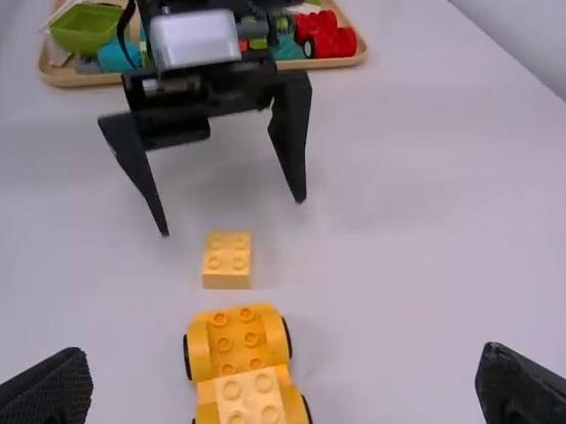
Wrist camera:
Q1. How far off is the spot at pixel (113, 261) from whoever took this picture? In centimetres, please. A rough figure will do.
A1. 29

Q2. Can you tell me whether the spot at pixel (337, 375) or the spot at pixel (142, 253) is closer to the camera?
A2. spot at pixel (337, 375)

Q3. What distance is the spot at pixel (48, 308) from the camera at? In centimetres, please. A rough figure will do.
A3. 26

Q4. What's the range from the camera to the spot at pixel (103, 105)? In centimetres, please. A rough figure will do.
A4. 41

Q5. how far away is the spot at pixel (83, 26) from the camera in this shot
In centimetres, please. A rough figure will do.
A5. 44

